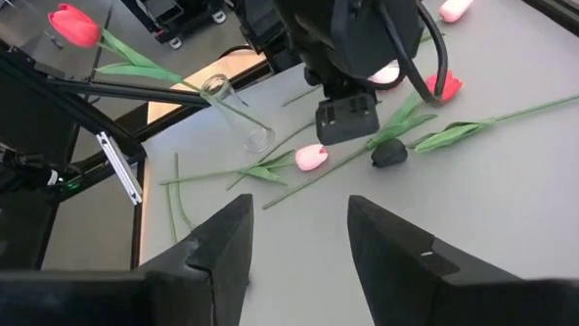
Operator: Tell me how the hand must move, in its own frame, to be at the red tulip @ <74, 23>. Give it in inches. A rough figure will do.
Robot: Left 9 in, up 3 in and forward 10 in
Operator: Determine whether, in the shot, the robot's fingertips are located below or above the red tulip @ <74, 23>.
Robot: Below
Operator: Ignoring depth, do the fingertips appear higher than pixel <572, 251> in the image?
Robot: Yes
